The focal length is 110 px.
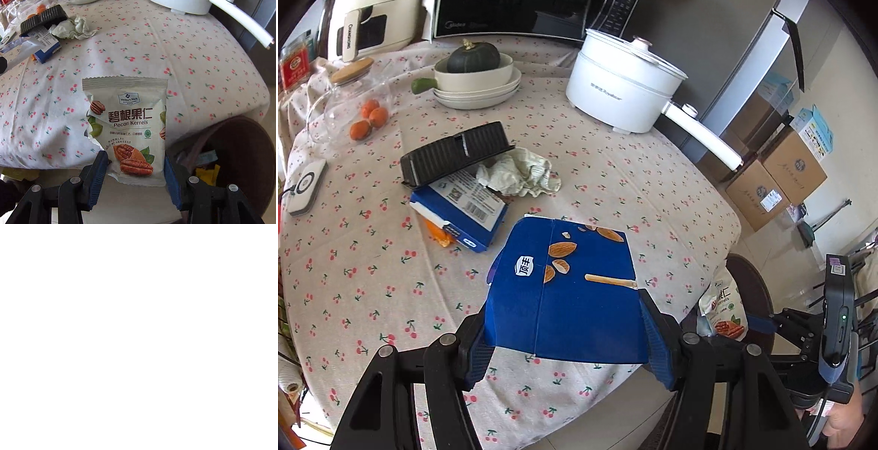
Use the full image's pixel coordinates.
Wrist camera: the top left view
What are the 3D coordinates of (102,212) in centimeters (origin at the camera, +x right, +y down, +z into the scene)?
(-12.7, 36.4, 37.3)

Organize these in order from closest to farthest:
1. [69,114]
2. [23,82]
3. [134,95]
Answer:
[134,95] → [69,114] → [23,82]

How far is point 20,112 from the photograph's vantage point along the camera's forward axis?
179 millimetres

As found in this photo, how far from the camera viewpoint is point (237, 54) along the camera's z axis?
0.25 metres

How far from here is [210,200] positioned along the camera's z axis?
0.05m

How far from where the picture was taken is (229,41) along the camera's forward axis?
27.4 cm

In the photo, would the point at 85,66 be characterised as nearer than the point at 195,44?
Yes

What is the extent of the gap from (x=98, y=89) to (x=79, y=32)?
209 mm

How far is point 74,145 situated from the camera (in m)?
0.17

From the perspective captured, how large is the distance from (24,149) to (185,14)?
1.671ft

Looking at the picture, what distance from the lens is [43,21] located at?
179 mm

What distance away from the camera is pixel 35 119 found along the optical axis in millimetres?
176

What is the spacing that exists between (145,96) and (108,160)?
6.0 cm

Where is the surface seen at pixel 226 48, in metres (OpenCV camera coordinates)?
(0.227, -0.164, 0.257)

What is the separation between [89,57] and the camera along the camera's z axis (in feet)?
0.72

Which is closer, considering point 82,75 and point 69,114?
point 69,114

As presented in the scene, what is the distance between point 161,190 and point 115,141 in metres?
0.42
